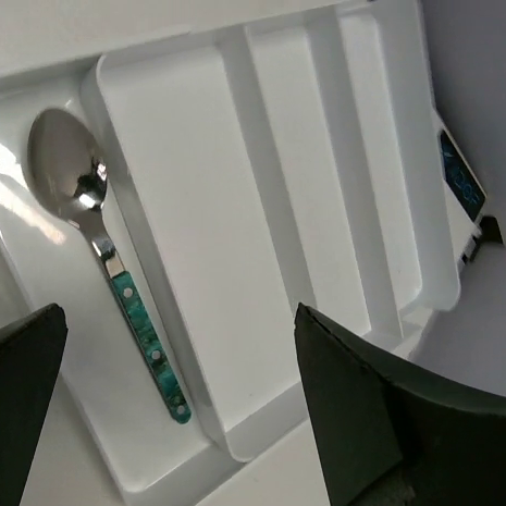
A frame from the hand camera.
Question: The green-handled spoon seen at (x=68, y=173): nearer than 8 centimetres to the end effector's fingertips? Write 1 for yes and 0 for no.
Answer: 0

Question: How far are you from the white tray seen at (x=270, y=144)? Measure from the fingertips. Answer in centimetres. Write numbers in words.
Answer: eighteen centimetres

